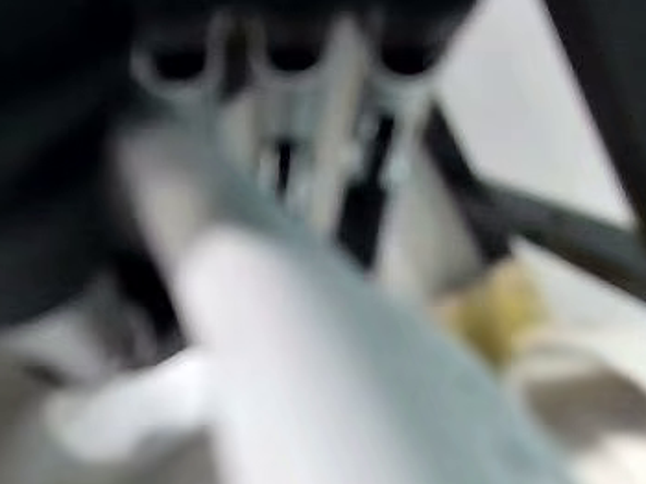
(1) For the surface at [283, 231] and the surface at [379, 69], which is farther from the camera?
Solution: the surface at [379, 69]
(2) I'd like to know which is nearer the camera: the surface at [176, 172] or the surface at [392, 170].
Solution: the surface at [176, 172]
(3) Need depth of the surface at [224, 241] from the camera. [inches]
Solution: about 2.4 inches
